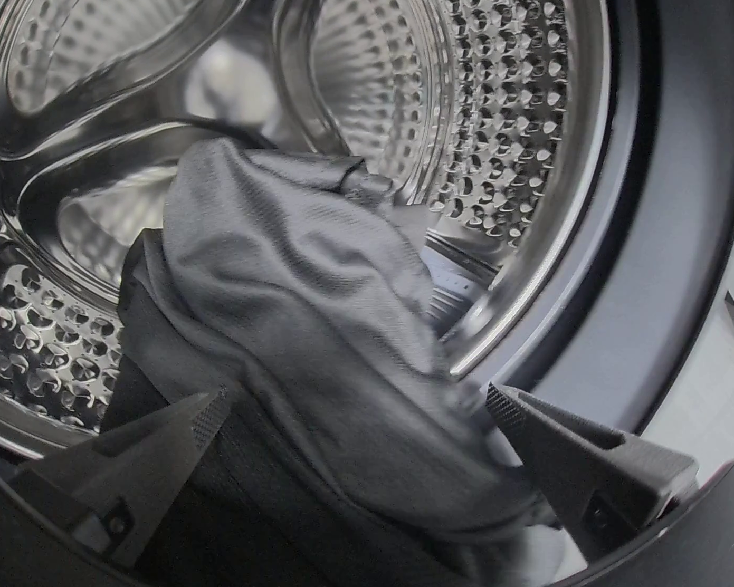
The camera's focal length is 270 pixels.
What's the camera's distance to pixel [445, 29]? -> approximately 0.208 meters
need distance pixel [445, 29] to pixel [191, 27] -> approximately 0.253 meters
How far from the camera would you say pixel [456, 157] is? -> approximately 0.279 meters
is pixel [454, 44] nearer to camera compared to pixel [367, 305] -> no
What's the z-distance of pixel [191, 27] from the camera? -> approximately 0.114 meters
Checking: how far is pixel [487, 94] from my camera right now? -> approximately 0.219 meters
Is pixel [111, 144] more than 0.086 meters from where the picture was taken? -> yes
